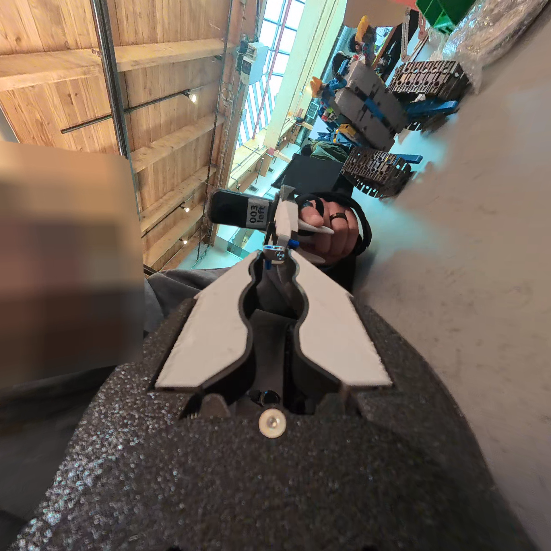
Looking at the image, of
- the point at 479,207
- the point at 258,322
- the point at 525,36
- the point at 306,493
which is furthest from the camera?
the point at 258,322

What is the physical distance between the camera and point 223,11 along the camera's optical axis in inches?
145.30

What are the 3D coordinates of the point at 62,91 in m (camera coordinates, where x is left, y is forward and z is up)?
(2.152, 2.341, 1.867)

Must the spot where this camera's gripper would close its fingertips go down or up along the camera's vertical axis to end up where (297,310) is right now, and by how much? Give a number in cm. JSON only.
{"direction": "down", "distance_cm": 3.1}

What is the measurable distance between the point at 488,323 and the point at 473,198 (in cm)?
11.1

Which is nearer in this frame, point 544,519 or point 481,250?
point 544,519

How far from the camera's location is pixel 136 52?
2697mm

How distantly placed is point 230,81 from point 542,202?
569.0 centimetres

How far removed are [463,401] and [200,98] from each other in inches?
218.36

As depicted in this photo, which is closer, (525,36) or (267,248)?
(267,248)

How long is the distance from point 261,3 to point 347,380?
5.756 m

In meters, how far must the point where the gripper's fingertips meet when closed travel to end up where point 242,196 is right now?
0.176

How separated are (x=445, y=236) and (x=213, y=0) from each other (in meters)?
5.306

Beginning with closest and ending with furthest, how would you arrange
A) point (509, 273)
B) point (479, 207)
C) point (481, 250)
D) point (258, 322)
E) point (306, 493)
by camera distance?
point (306, 493), point (509, 273), point (481, 250), point (479, 207), point (258, 322)

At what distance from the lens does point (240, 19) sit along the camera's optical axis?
382.5 centimetres

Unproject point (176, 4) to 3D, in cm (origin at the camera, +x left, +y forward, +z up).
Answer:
(127.1, 297.2, 348.5)

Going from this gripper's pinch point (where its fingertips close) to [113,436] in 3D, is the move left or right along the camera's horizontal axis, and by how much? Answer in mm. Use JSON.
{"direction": "left", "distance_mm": 36}

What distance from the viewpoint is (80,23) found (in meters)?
2.200

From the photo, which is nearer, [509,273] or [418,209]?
[509,273]

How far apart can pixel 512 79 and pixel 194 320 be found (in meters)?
0.337

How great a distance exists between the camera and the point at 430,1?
0.417 metres

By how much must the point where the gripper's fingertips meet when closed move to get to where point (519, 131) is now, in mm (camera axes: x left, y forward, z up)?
(-180, 17, 90)

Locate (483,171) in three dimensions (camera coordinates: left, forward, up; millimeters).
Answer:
(-166, 185, 83)

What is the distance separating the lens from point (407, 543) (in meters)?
0.037

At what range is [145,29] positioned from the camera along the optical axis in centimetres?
279.4

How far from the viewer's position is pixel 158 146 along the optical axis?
12.472ft

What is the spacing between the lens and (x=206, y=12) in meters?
3.423
